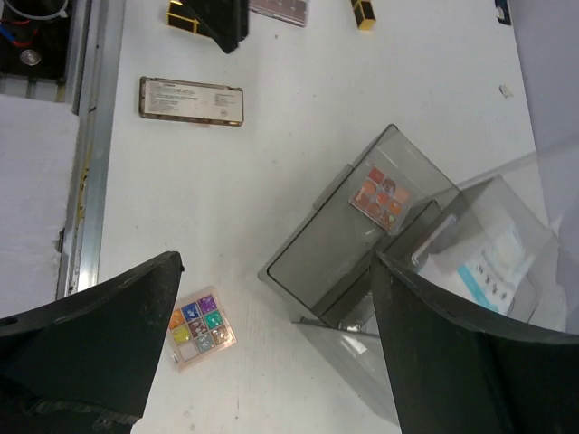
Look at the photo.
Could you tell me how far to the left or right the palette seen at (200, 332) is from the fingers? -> 96 millimetres left
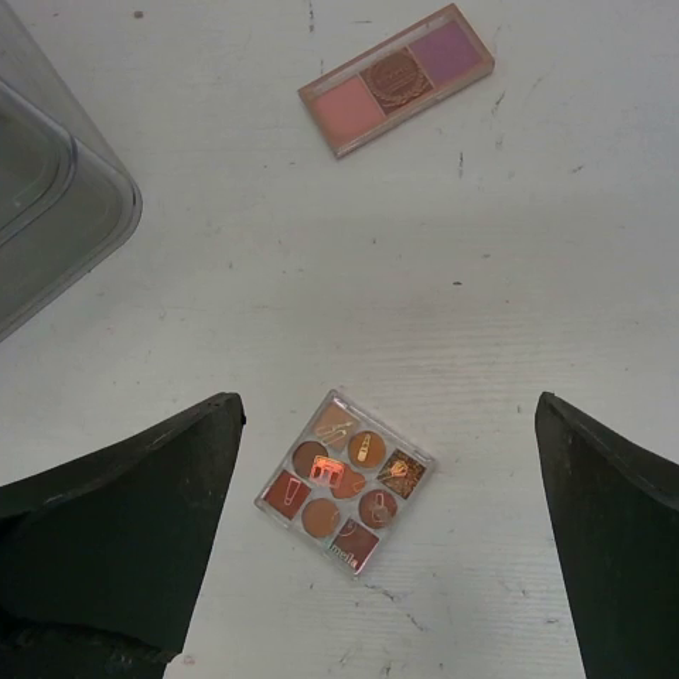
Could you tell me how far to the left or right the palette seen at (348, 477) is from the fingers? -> 25 millimetres left
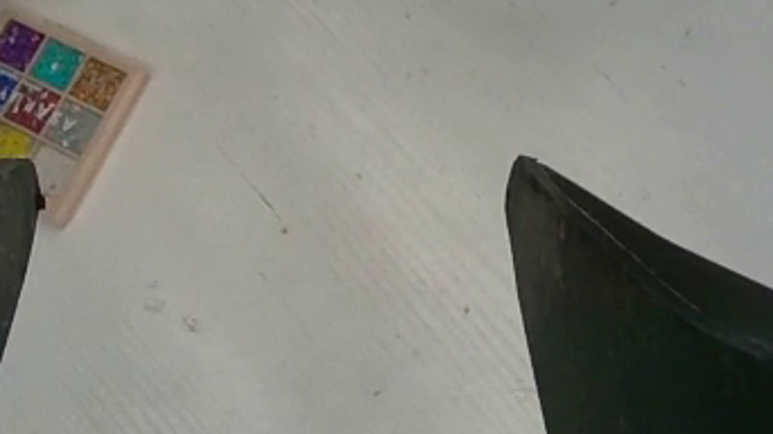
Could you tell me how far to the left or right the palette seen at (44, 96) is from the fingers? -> 100 millimetres left
